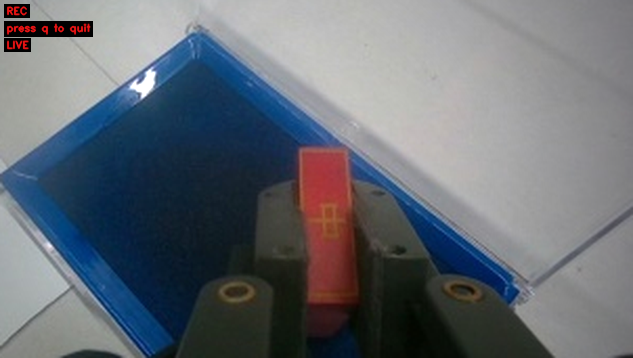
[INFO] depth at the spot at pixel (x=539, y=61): 0.181 m
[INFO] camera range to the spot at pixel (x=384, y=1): 0.192 m
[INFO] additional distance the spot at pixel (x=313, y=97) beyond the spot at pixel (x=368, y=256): 0.090 m
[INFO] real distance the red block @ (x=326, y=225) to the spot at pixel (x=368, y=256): 0.015 m
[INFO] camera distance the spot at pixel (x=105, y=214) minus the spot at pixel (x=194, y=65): -0.025 m
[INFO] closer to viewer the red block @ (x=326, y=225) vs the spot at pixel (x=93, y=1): the red block @ (x=326, y=225)
